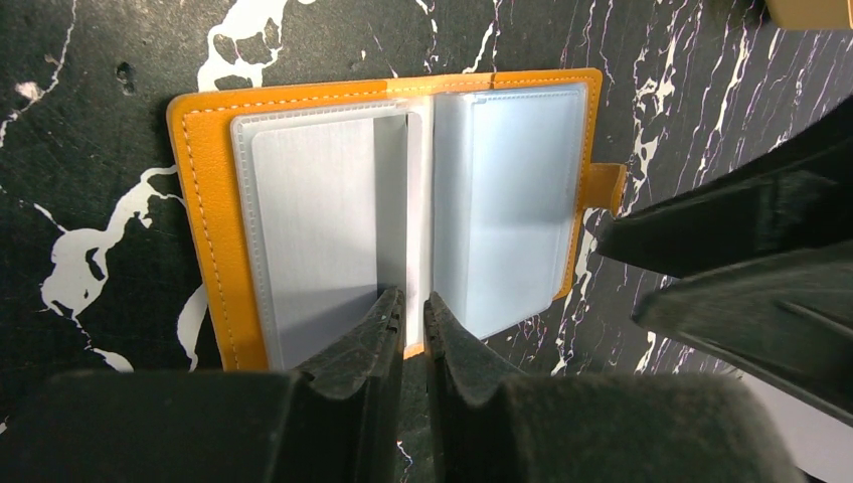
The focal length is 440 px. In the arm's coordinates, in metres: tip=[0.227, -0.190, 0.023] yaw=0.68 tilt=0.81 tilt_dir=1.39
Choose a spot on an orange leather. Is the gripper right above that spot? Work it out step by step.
Orange leather: at (202, 113)
Where the gripper would land: (405, 293)
Offset right in the image ≈ -0.057 m
Offset up in the image ≈ 0.064 m
Image right, in the arm's axes = (cos(yaw), sin(yaw)) = (cos(0.68), sin(0.68)) = (0.778, 0.629)
Image up, in the arm's axes = (-sin(yaw), cos(yaw)) = (-0.629, 0.778)
Move = offset right × image right + offset up × image up = -0.057 × (0.778, 0.629) + 0.064 × (-0.629, 0.778) = (-0.085, 0.014) m
New position = tip + move = (0.227, -0.190) + (-0.085, 0.014) = (0.142, -0.176) m
Distance to move = √((-0.085)² + 0.014²) = 0.086 m
Lined up (within 0.02 m)? 0.086 ≥ 0.02, so no
